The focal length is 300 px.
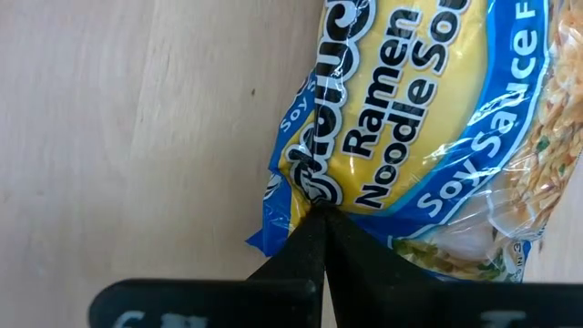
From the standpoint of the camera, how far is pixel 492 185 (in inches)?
4.16

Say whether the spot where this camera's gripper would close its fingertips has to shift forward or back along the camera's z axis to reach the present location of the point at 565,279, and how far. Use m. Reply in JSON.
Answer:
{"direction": "forward", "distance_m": 0.034}

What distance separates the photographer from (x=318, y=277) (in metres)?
0.06

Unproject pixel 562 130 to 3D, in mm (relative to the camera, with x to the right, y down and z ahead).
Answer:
(99, -13, 108)

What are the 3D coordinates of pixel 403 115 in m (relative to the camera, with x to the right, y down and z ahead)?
(0.036, -0.017, 0.097)

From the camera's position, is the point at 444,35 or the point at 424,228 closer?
the point at 444,35

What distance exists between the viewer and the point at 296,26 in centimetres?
10.3

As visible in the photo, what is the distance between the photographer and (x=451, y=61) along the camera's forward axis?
9.2 cm

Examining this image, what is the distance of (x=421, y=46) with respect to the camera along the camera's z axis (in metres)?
0.09

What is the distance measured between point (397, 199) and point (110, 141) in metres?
0.10

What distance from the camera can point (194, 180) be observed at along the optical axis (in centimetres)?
9.6

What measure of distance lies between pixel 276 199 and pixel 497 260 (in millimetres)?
92

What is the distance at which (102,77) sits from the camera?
8.8cm

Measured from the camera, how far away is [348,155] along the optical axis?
101 mm

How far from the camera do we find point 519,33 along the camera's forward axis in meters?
0.09

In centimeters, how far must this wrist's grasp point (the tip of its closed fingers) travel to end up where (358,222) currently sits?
1.4

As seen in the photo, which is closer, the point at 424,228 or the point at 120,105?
the point at 120,105

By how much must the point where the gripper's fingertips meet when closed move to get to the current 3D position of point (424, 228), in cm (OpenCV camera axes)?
(3.9, 0.4, 0.1)

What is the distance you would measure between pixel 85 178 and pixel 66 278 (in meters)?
0.03

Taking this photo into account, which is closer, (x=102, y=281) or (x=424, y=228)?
(x=102, y=281)

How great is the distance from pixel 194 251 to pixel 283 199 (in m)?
0.03

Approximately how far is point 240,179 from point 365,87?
0.05 metres

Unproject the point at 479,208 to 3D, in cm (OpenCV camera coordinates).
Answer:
(6.9, 1.5, 10.9)

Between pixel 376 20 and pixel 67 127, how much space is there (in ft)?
0.32

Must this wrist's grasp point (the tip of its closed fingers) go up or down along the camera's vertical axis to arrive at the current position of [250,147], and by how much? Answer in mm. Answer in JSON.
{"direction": "up", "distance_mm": 26}
